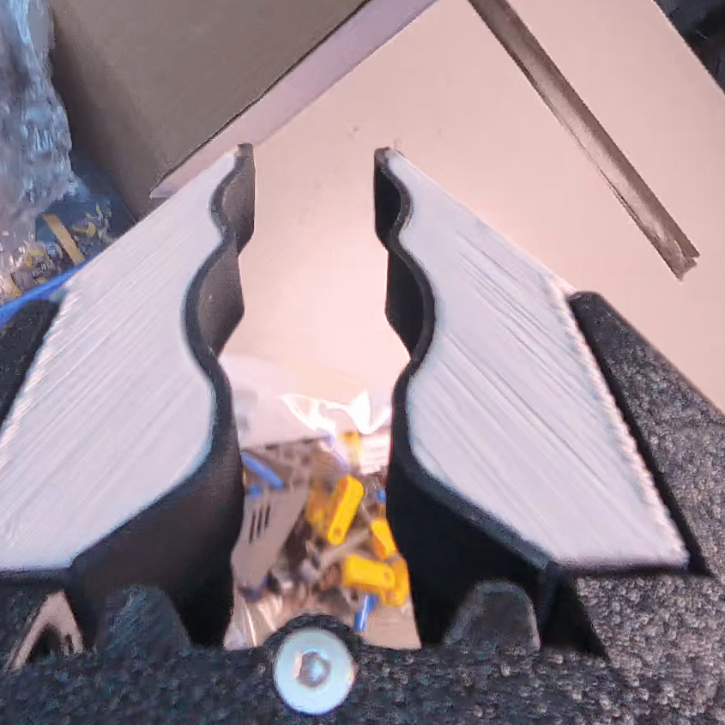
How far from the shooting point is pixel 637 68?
0.473 m

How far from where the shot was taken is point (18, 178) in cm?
21.7

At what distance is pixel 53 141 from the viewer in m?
0.230

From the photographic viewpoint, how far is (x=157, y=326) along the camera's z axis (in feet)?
0.291

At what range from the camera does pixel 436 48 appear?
0.383 meters

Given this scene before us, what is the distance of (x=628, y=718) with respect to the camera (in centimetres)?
5.7
